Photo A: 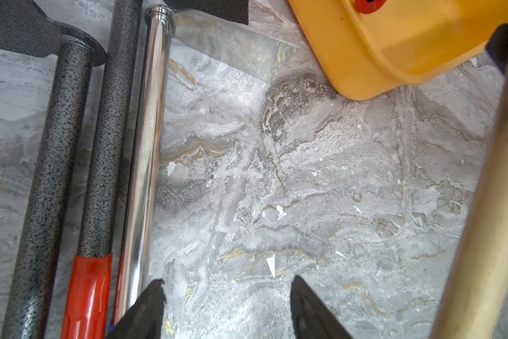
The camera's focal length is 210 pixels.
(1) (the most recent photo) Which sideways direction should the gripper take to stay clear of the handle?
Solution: right
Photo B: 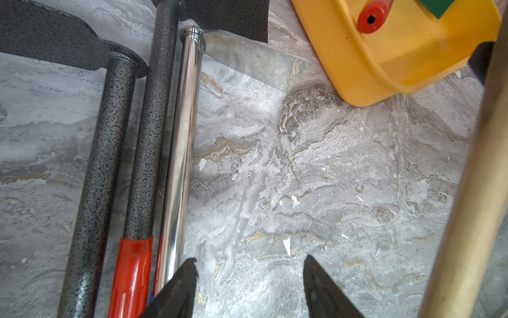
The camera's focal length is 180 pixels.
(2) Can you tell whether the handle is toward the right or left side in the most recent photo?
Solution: left
